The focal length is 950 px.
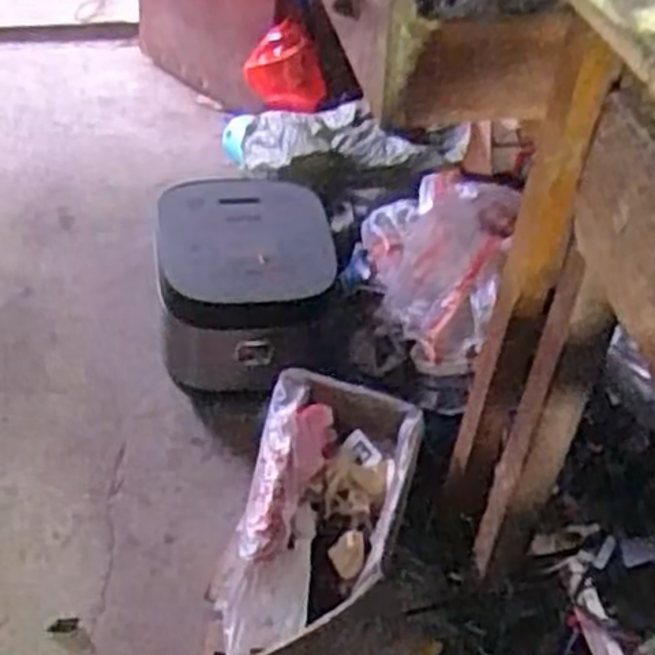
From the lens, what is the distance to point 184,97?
78.26 inches

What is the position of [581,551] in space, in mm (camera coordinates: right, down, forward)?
(248, 219, 970)

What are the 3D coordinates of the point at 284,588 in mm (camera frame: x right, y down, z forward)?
(-50, 296, 1093)

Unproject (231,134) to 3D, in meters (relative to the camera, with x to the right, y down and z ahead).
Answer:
(-0.182, -0.367, 1.780)

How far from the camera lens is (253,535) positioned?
1.064m

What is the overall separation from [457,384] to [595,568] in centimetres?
38.9

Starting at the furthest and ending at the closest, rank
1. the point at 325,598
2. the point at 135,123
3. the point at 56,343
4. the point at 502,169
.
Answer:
1. the point at 135,123
2. the point at 502,169
3. the point at 56,343
4. the point at 325,598

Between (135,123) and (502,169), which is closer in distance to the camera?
(502,169)

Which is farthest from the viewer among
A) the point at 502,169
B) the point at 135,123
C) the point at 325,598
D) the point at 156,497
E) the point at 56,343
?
the point at 135,123

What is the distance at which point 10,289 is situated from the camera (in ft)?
4.881

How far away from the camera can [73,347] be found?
1430 millimetres

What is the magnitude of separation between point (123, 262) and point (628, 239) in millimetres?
1130

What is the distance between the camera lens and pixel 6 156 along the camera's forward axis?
178.8cm

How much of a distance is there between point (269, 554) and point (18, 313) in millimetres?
650

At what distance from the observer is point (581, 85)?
79.0cm

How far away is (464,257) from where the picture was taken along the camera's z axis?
1.316 metres

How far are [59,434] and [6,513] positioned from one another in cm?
14.4

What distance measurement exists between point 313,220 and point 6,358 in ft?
1.669

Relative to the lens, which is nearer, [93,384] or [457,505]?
[457,505]

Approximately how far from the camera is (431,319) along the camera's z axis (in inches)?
51.55

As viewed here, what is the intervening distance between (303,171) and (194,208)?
0.668 ft

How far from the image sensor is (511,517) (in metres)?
1.064

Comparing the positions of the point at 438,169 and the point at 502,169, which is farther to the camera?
the point at 502,169
